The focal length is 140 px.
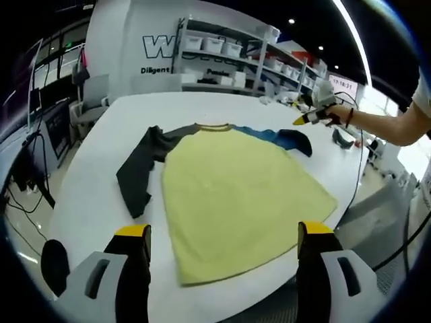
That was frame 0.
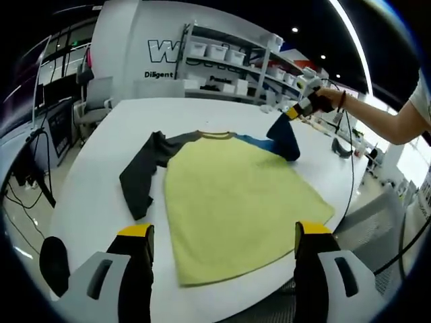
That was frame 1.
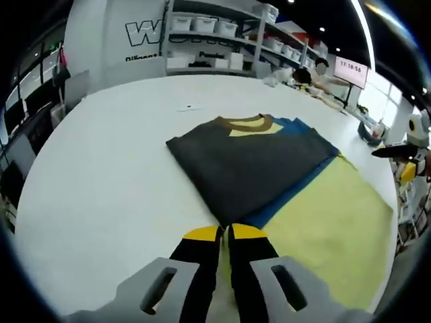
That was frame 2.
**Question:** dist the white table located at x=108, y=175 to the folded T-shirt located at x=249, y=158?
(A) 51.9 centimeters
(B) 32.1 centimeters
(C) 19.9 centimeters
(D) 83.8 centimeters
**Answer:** C

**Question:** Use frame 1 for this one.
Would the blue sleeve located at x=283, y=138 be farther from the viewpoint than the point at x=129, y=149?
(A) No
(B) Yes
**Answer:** B

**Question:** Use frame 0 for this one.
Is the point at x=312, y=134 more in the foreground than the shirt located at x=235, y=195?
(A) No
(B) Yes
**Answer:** A

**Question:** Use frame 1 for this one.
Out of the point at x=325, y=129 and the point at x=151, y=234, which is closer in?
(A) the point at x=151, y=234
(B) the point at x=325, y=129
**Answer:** A

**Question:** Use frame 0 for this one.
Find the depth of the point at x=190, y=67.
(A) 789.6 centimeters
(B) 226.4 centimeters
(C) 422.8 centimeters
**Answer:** B

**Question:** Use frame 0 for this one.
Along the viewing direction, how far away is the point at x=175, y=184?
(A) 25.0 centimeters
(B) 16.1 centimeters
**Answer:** A

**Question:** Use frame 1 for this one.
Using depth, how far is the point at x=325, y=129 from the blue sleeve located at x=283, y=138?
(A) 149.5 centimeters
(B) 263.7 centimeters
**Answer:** A

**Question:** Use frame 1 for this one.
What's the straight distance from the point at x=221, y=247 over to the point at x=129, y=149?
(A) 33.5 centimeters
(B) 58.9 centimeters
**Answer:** A

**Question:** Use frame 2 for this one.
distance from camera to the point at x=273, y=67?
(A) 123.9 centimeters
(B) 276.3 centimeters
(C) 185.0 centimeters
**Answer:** B

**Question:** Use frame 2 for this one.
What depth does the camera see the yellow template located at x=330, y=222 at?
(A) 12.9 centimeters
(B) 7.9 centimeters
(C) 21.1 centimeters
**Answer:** A

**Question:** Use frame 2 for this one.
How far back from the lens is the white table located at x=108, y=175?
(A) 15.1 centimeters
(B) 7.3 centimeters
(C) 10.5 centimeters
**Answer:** A

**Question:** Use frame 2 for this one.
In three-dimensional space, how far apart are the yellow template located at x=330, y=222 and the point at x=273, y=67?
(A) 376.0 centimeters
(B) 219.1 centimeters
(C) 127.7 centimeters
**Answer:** A

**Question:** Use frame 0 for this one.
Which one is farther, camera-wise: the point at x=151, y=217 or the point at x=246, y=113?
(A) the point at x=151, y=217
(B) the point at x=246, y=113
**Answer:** B

